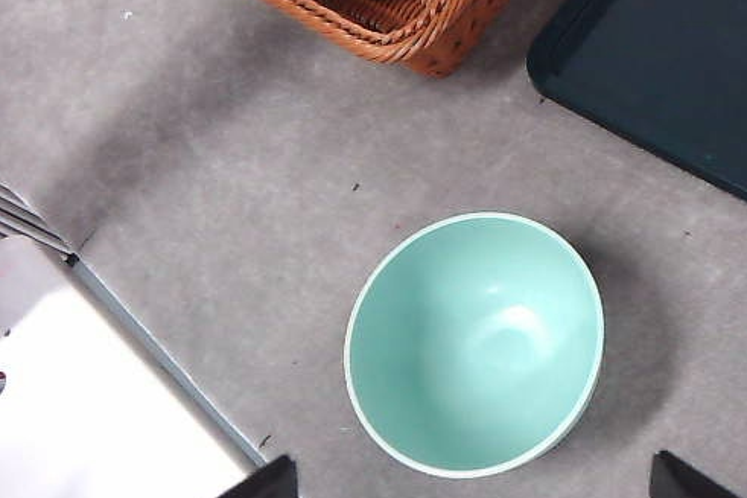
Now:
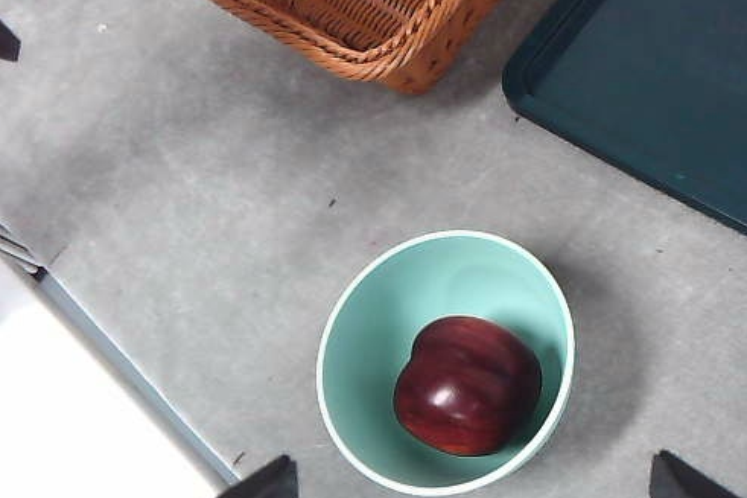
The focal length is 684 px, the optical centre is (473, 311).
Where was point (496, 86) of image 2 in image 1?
[521, 67]
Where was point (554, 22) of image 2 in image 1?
[580, 1]
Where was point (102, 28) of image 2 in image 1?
[128, 14]
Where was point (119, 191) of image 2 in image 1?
[146, 176]
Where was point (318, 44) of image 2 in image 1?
[342, 27]
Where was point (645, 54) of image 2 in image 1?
[674, 32]
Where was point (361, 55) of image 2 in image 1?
[384, 37]
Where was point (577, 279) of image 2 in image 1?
[602, 262]
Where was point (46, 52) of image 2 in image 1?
[73, 40]
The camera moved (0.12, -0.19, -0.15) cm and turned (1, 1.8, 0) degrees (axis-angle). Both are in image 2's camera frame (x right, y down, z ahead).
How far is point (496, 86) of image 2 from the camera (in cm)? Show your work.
In image 1: (521, 67)
Lens distortion: small
Corrected for the turn = (521, 67) rotated by (-1, -1.8, 0) degrees = (499, 81)
Parallax in y = 81 - 86 = -5 px, too small to triangulate
Estimated depth ~ 41.0 cm
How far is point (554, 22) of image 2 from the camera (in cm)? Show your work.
In image 1: (580, 1)
Lens distortion: small
Corrected for the turn = (580, 1) rotated by (-1, -1.8, 0) degrees = (557, 17)
Parallax in y = 17 - 22 = -5 px, too small to triangulate
Estimated depth ~ 40.6 cm
